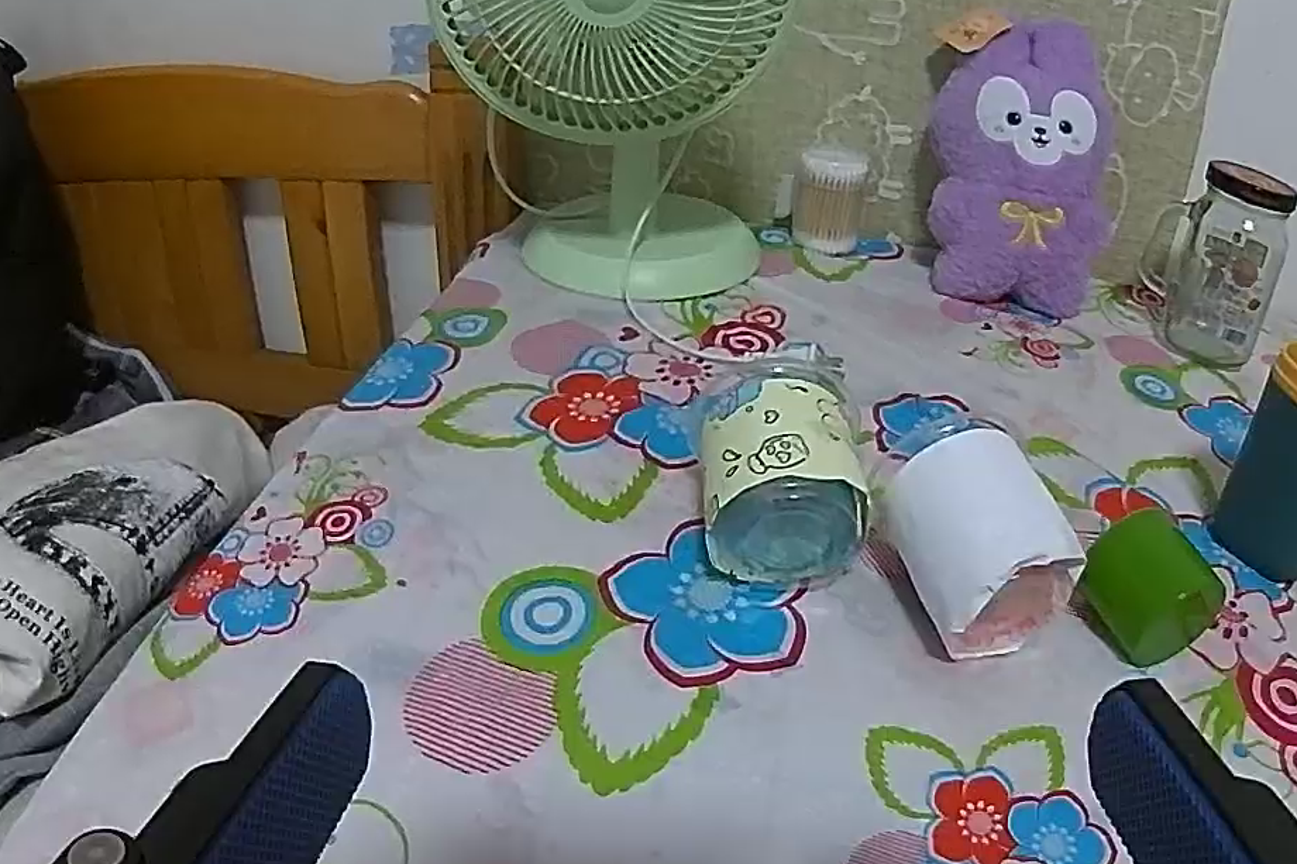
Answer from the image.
If a lidar swept both from the same distance, which of the purple plush or the white-wrapped cup would it hit with fewer beams?
Answer: the white-wrapped cup
Would the white-wrapped cup fit inside a box that only just holds the purple plush?
Answer: yes
For the longest reach from an image edge to the white-wrapped cup, should the arm enter from the right or left edge?
Answer: left
